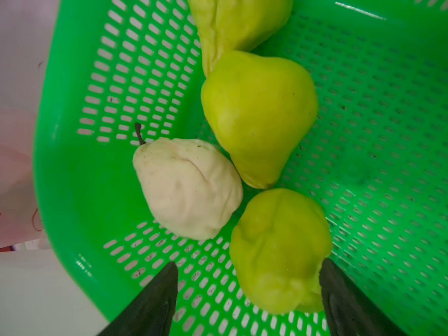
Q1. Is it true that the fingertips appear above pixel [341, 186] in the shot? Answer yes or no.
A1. No.

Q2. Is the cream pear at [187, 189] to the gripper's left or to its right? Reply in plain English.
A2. To grasp the cream pear at [187, 189], the jaws have to slide left.

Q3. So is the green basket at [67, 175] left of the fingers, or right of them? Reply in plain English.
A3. To reach the green basket at [67, 175], the hand has to go left.

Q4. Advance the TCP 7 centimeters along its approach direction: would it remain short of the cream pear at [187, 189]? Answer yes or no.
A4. no

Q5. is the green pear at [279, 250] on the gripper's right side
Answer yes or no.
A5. yes

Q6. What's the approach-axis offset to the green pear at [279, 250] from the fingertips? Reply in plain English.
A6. The fingertips would come level with the green pear at [279, 250] after a forward move of 12 millimeters.

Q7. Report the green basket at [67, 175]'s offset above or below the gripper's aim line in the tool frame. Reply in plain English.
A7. The gripper's vertical error to the green basket at [67, 175], expressed in its own frame, is 24 millimeters up.

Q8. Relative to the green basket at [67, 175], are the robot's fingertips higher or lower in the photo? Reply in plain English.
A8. The robot's fingertips are lower in the photo.

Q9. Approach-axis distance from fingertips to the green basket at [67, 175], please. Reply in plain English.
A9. Only counting the approach direction, the green basket at [67, 175] is forward of the fingertip plane by 49 millimeters.

